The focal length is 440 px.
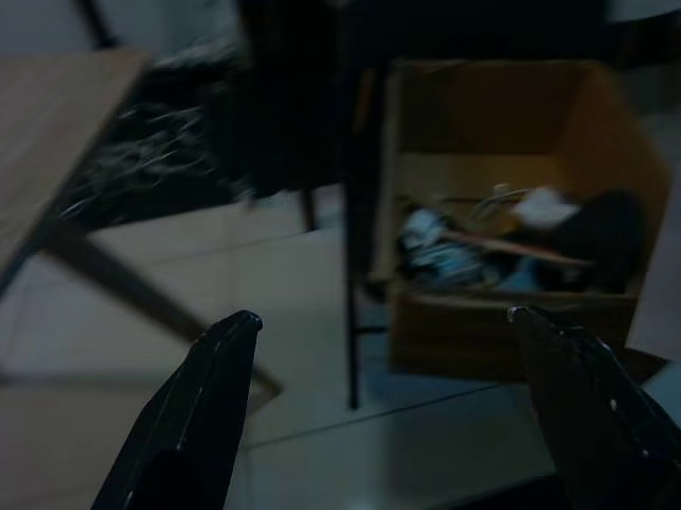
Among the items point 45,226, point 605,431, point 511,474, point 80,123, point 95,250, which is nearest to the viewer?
point 605,431

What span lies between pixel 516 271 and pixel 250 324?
506mm

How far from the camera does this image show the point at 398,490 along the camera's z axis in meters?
0.807

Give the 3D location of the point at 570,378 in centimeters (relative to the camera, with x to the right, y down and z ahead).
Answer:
(4.4, 2.4, 8.4)

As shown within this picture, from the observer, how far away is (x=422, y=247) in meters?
0.626

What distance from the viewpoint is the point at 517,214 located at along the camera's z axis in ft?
2.045

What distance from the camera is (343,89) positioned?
69.9cm

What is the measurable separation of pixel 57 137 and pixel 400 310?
0.319 metres

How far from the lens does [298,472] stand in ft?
2.746

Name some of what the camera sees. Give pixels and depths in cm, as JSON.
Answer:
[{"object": "cardboard box", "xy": [500, 267], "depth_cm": 57.2}]

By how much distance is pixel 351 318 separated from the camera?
80.8cm

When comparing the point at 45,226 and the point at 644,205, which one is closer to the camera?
the point at 45,226

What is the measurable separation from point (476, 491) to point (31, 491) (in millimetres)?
842

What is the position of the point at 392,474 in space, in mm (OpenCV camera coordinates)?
(89, 413, 822)

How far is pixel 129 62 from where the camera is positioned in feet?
1.360

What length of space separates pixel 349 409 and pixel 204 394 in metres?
0.874

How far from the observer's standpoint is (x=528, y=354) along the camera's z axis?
10.6 centimetres

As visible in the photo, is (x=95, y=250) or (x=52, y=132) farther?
(x=95, y=250)
